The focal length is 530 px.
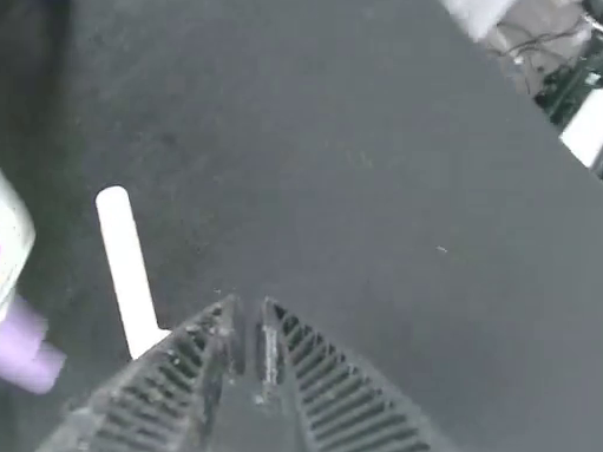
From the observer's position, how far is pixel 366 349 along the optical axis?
26.4 centimetres

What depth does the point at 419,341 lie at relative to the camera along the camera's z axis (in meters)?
0.273

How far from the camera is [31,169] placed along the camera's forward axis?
22.9 cm

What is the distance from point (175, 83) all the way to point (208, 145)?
3.3cm

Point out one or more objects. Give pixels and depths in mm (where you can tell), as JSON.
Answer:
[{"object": "purple cord", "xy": [4, 346]}, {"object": "white stick", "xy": [129, 270], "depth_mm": 236}]

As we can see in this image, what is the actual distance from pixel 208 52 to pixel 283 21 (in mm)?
44

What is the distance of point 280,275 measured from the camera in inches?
10.08

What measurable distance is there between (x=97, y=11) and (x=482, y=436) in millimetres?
279

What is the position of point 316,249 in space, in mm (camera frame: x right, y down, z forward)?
(8, 12, 264)

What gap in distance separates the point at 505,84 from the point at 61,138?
240mm

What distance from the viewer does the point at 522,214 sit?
30.3 cm

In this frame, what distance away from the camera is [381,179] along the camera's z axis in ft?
0.919

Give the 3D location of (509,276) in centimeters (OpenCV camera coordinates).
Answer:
(11.3, 2.8, 29.4)

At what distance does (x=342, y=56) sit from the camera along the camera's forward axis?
28.4 centimetres

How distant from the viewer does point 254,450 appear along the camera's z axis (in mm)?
241
